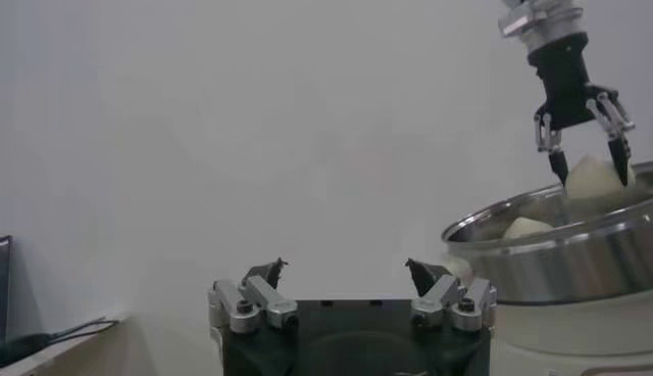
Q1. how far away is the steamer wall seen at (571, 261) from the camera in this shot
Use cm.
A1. The camera is 30.1 cm from the steamer wall seen at (571, 261).

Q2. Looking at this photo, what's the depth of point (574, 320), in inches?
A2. Maybe 12.1 in.

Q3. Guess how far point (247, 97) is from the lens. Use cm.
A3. It's 61.7 cm away.

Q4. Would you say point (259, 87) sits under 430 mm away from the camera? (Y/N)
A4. N

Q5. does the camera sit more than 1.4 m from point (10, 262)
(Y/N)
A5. N

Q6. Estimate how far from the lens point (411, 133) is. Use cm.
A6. Around 61.0 cm.

